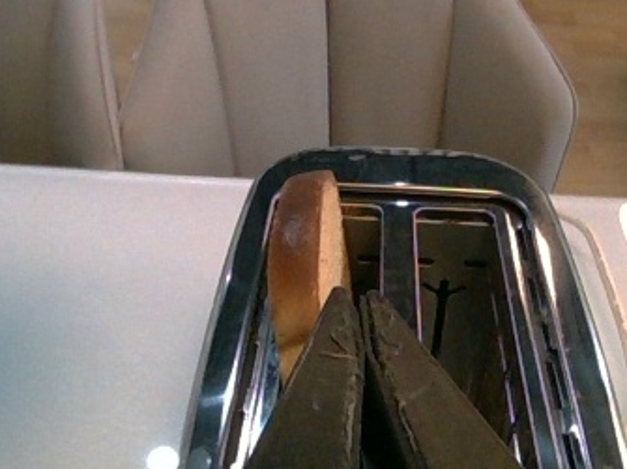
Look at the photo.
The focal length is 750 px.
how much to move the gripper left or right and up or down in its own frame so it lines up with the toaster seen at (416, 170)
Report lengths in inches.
Right 2.1 in and down 5.1 in.
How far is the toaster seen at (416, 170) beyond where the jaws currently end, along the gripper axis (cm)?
24.7 cm.
